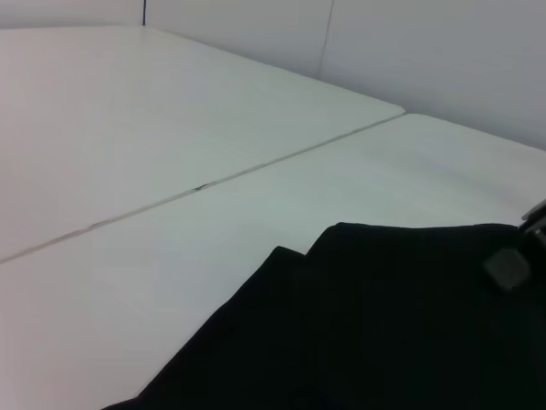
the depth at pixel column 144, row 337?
30.7 cm
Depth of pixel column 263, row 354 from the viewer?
29.8 cm
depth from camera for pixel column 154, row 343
30.3 cm
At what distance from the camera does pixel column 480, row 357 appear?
32.1 cm
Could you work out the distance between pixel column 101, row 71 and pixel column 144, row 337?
56.2 cm
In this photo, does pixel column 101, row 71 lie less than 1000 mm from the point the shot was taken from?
yep
